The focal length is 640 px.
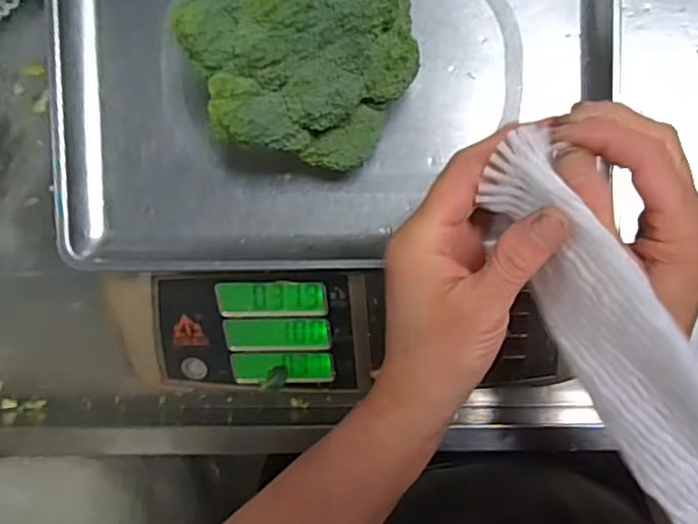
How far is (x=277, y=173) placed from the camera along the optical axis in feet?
1.37

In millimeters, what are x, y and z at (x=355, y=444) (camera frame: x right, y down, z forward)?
(6, 85, 300)

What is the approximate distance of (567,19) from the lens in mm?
393

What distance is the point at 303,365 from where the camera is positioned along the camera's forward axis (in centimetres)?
48.6

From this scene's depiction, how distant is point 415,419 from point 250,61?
182mm

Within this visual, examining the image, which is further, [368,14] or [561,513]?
[561,513]

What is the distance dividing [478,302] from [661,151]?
10.1 centimetres

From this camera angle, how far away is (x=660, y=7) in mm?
484

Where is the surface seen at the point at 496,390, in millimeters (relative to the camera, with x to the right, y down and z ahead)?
(120, 103, 492)

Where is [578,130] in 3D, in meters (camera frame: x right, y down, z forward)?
(0.098, -0.055, 0.260)

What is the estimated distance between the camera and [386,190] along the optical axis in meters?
0.41

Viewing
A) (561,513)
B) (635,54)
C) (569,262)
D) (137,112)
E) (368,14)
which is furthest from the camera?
(635,54)

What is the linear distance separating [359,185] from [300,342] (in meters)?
0.13

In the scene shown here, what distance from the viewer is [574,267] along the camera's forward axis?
257mm

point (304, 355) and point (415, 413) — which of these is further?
point (304, 355)

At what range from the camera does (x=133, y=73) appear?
431mm

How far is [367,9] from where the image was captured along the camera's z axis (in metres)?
0.32

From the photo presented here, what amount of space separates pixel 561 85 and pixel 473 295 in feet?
0.65

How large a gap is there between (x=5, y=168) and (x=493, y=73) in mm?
386

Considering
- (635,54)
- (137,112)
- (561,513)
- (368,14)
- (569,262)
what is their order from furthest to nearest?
(635,54) > (137,112) > (561,513) > (368,14) > (569,262)

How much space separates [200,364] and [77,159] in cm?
16.3

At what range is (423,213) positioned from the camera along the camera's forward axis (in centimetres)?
28.4
